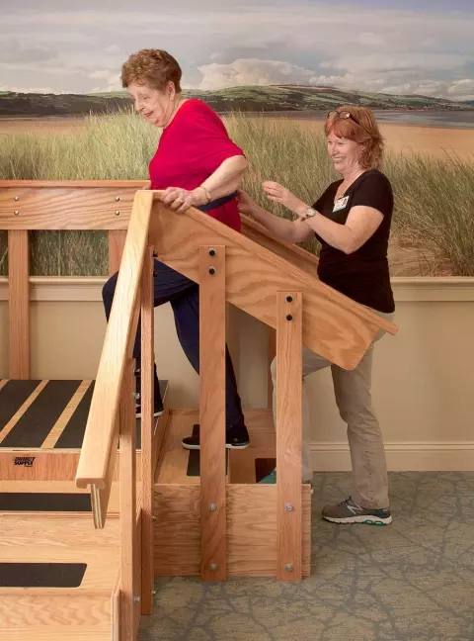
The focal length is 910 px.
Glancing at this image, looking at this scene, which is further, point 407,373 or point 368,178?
point 407,373

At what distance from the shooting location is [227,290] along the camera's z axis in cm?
274

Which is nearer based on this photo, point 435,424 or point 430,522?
point 430,522

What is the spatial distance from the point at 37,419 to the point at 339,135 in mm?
1407

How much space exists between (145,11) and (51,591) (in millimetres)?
2504

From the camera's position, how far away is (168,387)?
12.7 ft

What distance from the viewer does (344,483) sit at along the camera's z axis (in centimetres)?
381

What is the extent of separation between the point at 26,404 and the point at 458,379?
72.9 inches

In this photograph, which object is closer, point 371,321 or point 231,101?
point 371,321

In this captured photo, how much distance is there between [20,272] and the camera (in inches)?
149

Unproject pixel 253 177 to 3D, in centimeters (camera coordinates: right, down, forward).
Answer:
(7, -60, 382)

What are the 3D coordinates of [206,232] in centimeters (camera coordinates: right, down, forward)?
(-9, -26, 269)

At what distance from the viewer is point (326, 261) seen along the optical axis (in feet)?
10.2

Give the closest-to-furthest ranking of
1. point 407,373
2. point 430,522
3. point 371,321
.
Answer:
1. point 371,321
2. point 430,522
3. point 407,373

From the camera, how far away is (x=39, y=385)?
362 cm

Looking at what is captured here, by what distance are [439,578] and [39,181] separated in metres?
2.16

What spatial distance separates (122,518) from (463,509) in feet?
5.82

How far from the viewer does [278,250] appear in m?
3.51

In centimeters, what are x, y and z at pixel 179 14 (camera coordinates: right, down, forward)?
(-24, -126, 373)

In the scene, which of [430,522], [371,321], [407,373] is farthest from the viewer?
[407,373]

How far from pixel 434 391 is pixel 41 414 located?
174cm

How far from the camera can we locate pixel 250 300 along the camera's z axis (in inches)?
108

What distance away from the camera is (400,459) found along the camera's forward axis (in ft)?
13.1
